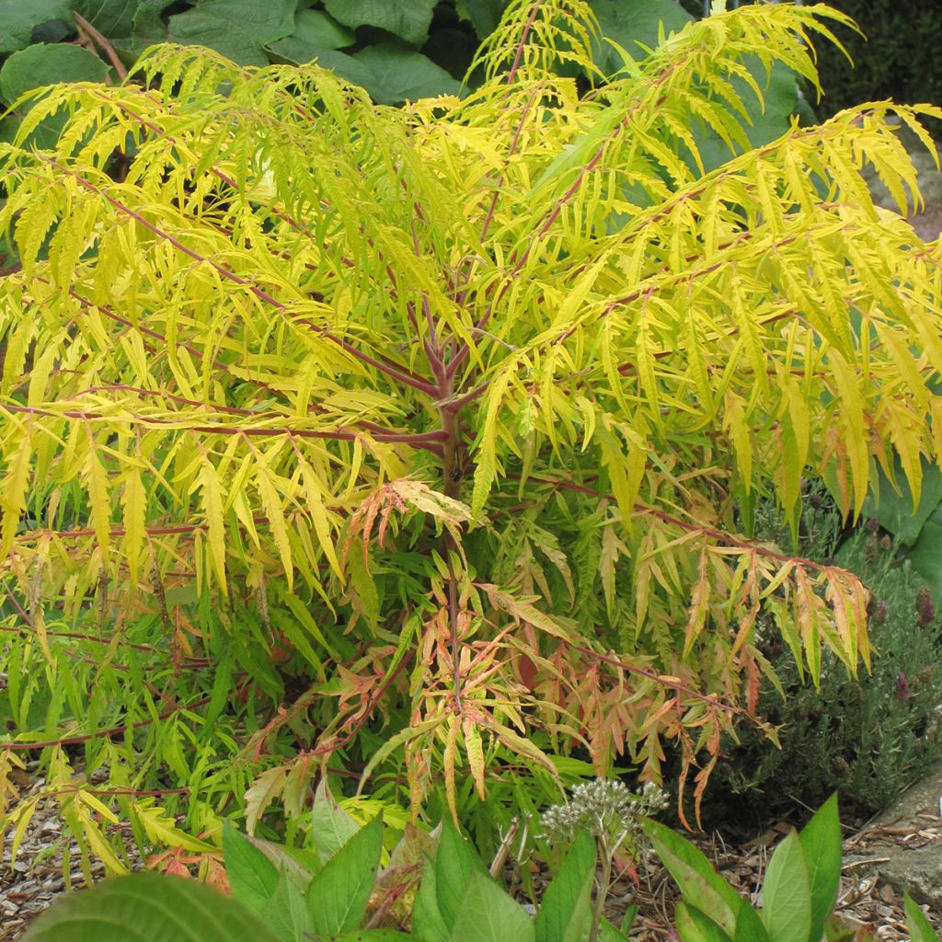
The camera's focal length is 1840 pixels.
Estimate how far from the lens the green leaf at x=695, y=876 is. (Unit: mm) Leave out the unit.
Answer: 935
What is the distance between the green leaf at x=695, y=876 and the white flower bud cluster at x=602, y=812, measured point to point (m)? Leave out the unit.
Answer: 0.141
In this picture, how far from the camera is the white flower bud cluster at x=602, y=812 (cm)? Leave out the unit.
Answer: 107.1
